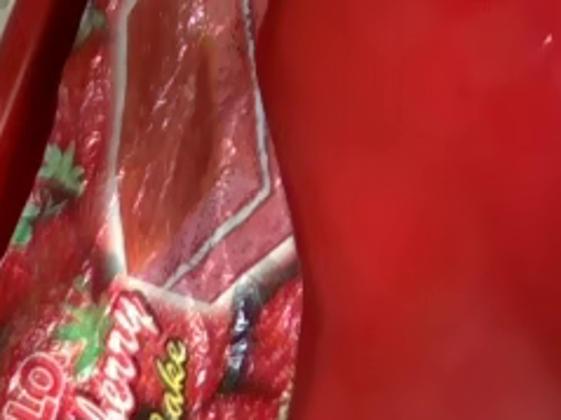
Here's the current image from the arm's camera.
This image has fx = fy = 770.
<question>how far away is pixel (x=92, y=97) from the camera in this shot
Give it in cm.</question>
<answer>11.7 centimetres</answer>
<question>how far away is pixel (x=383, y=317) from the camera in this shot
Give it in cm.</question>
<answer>12.9 centimetres</answer>
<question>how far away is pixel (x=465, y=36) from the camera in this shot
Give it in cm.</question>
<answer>13.3 centimetres</answer>
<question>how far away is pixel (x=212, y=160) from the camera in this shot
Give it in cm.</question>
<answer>11.9 centimetres</answer>
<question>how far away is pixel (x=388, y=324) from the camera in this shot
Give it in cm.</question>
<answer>12.9 centimetres</answer>
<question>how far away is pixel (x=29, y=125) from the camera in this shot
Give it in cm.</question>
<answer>11.5 centimetres</answer>
